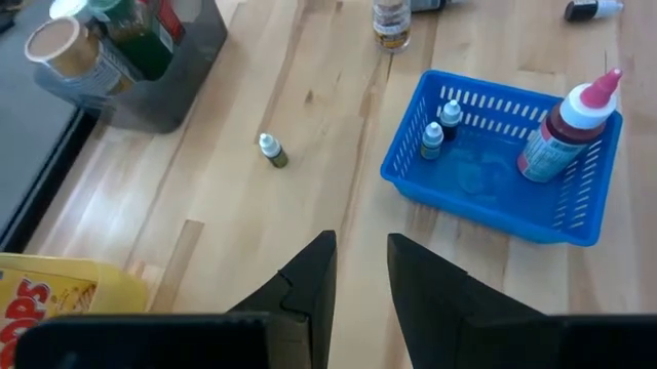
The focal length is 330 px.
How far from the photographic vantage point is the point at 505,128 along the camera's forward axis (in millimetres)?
303

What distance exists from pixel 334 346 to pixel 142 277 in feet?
0.68

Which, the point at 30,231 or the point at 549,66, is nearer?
the point at 549,66

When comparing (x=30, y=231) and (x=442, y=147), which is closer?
(x=442, y=147)

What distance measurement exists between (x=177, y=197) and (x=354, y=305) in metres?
0.22

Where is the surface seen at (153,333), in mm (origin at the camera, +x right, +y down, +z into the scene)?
(-19, 16, 36)

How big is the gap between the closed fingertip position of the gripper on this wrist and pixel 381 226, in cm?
20.2

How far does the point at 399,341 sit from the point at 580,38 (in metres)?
0.36

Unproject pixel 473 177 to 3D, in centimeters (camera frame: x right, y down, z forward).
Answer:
(13.1, -0.9, 30.6)

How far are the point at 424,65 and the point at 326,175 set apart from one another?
0.17m

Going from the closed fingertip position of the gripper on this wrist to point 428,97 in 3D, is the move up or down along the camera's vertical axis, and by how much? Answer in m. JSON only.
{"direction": "up", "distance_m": 0.102}

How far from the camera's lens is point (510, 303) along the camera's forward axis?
6.3 centimetres

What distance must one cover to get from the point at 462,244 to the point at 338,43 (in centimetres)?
27.4

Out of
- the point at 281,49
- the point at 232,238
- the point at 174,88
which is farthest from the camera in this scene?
the point at 281,49

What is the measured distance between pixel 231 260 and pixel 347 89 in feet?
0.72

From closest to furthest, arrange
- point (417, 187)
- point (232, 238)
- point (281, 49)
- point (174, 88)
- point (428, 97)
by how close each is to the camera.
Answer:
point (417, 187) < point (428, 97) < point (232, 238) < point (174, 88) < point (281, 49)

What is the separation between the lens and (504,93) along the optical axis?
0.27 m

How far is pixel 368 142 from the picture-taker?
34.3cm

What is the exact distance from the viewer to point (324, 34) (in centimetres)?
41.4

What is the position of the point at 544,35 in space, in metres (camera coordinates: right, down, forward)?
(0.230, -0.165, 0.355)

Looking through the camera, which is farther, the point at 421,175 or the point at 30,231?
the point at 30,231

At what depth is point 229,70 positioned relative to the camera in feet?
1.38

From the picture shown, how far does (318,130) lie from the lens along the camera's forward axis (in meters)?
0.36

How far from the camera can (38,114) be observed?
16.96 inches

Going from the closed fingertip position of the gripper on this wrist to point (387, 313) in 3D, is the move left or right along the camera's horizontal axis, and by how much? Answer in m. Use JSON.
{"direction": "right", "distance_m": 0.037}

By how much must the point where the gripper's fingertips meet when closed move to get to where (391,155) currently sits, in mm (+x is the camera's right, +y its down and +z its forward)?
(38, -46, 159)

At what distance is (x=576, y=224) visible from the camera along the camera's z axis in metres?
0.24
